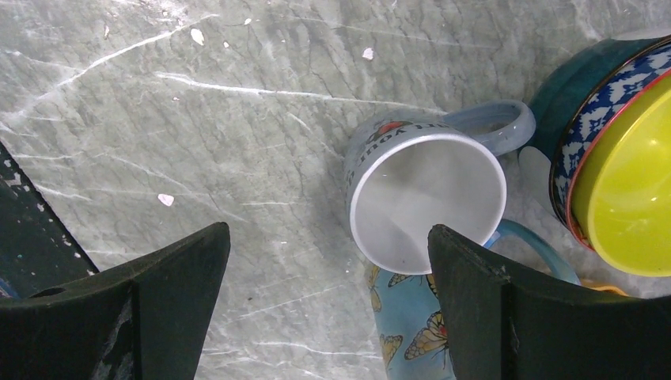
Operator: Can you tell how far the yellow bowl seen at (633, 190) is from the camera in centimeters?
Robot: 19.7
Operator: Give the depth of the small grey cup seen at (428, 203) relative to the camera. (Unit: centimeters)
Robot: 18.1
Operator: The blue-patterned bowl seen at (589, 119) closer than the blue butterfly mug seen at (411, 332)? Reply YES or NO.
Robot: YES
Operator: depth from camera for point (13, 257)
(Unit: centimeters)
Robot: 23.6
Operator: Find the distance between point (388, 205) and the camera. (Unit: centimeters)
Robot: 19.1
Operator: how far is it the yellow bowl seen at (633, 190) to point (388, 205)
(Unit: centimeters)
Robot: 14.3
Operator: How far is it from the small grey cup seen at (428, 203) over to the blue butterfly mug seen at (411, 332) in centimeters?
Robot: 7.3
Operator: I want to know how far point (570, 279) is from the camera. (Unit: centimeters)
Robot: 17.3
